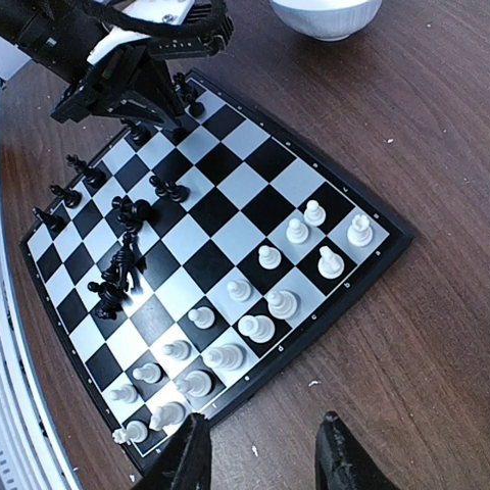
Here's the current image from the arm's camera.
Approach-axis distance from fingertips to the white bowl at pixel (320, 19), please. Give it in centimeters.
27.0cm

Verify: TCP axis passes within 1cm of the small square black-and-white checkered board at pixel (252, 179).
no

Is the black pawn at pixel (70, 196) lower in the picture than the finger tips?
no

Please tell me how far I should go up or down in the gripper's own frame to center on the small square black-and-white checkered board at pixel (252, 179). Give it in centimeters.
2.3cm up

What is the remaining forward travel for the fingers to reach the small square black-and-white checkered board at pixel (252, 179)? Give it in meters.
0.212m

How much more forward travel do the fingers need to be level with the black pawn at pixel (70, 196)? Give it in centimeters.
24.5cm

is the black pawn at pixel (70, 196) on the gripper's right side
no

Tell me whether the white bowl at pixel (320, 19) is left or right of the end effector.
right

